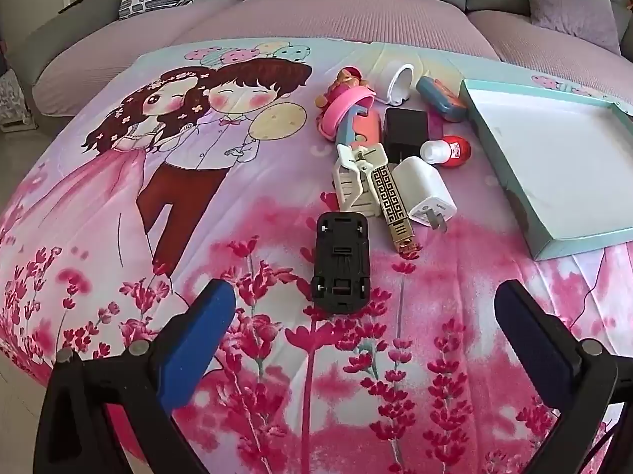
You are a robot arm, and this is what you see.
wondering how long the white charger at (427, 199) is
(in metres)
0.057 metres
How far back from the lens is the white charger at (427, 199), in metres?
0.211 metres
